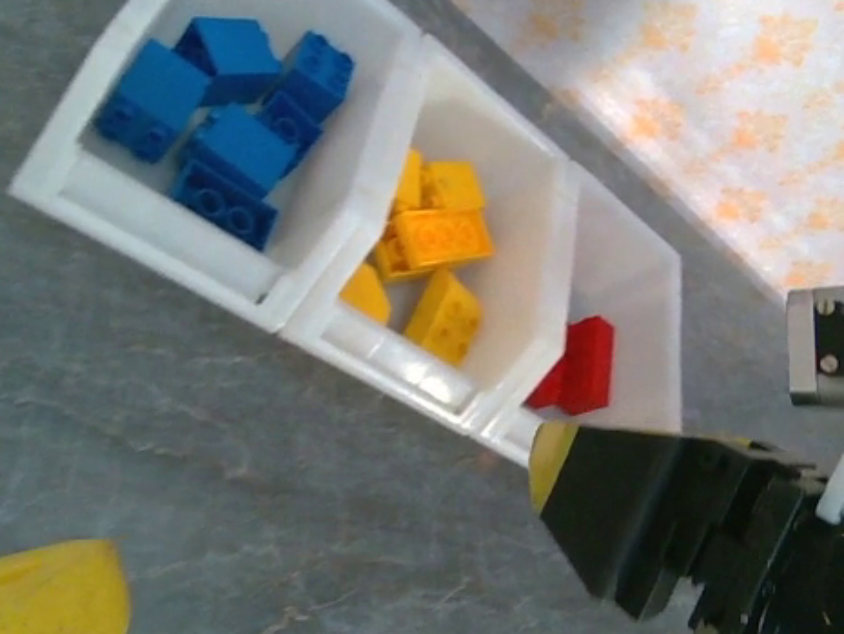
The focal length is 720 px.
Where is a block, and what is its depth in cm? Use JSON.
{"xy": [146, 115], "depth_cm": 31.4}
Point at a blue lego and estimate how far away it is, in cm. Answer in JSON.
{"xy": [229, 51], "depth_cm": 35.4}
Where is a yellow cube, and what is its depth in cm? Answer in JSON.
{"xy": [363, 293], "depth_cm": 35.8}
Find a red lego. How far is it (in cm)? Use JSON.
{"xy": [585, 393], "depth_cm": 46.7}
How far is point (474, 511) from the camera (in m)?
0.408
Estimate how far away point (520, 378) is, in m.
0.376
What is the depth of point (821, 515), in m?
0.224
